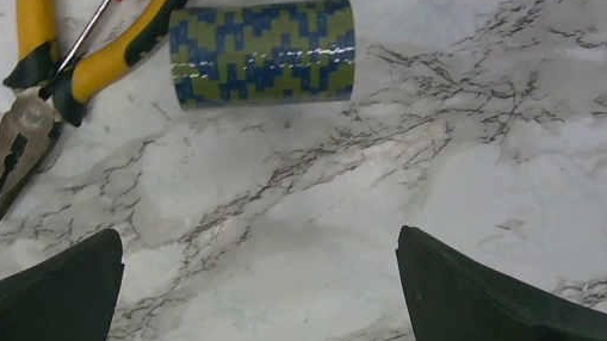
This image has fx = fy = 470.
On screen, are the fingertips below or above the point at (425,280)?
Above.
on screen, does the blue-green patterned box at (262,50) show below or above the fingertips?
Above.
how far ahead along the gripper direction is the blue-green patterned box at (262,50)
Approx. 2.3 inches.
